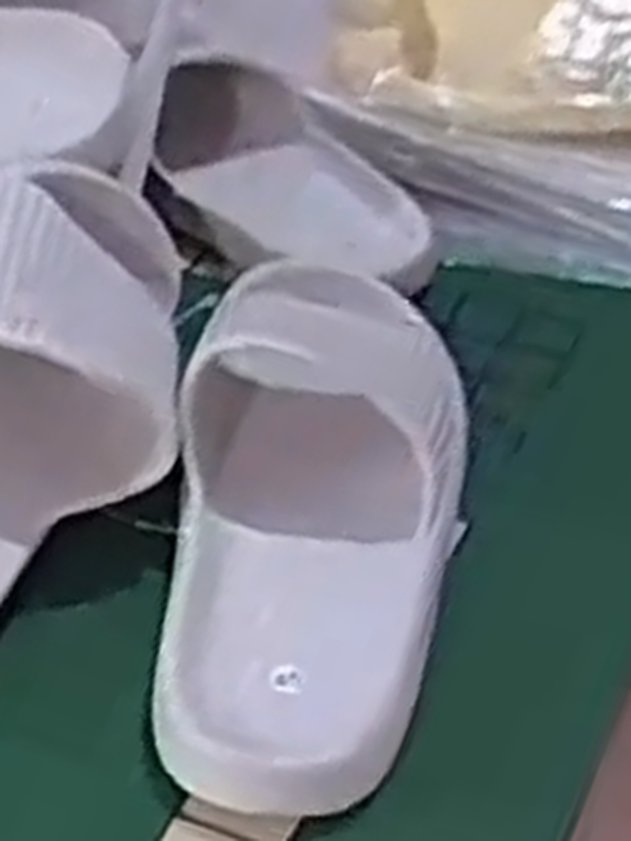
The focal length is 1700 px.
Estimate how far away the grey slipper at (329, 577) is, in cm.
66.6
